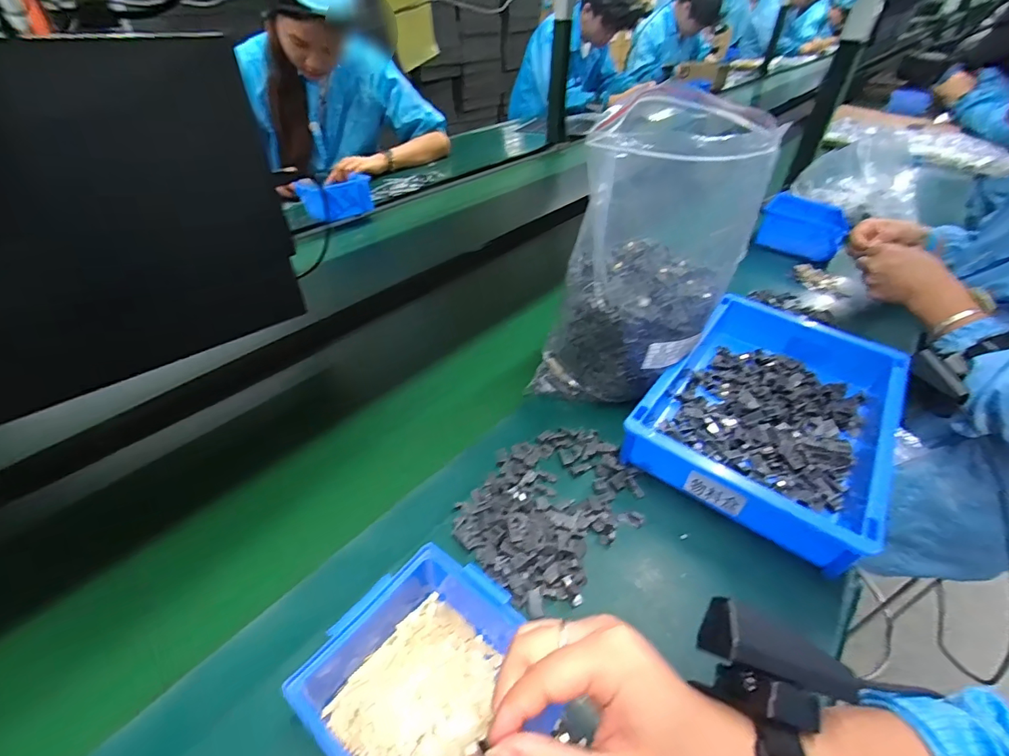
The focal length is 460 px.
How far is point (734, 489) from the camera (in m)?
0.468
